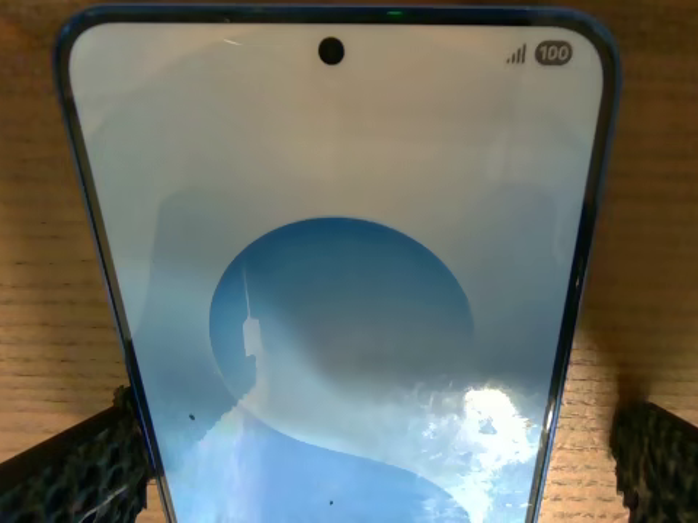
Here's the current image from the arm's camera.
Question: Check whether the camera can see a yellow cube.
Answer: no

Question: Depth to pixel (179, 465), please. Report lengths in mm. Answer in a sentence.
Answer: I'd estimate 97 mm.

